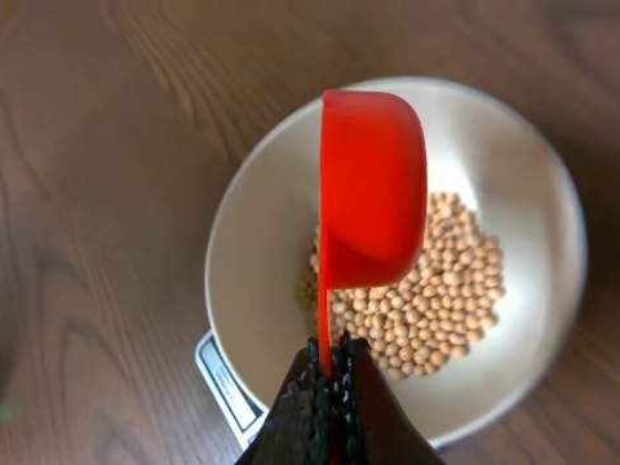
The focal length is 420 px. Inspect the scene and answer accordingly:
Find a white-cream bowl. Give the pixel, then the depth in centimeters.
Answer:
(247, 246), 23.3 centimeters

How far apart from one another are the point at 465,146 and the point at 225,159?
9.00 inches

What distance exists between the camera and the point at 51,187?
18.77 inches

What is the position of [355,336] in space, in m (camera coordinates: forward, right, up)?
(0.232, 0.026, -0.058)

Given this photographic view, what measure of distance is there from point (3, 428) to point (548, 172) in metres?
0.484

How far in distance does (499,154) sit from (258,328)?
0.146m

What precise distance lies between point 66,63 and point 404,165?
1.960 feet

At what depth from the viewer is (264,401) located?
181 mm

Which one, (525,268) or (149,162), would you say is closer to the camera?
(525,268)

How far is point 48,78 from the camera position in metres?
0.559

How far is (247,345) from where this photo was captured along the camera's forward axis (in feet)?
0.674

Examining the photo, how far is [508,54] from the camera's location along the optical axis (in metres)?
0.294

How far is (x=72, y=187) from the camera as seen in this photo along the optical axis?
45.9cm

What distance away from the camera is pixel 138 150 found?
1.416ft

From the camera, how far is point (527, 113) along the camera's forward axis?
0.903ft

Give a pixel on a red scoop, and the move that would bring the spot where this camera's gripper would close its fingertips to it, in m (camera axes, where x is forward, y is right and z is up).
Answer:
(372, 187), offset (0.007, 0.013, 0.045)

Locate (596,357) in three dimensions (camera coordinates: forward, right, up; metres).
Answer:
(0.218, 0.153, -0.067)

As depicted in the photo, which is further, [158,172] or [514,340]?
[158,172]

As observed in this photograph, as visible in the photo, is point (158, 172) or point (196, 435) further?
point (158, 172)
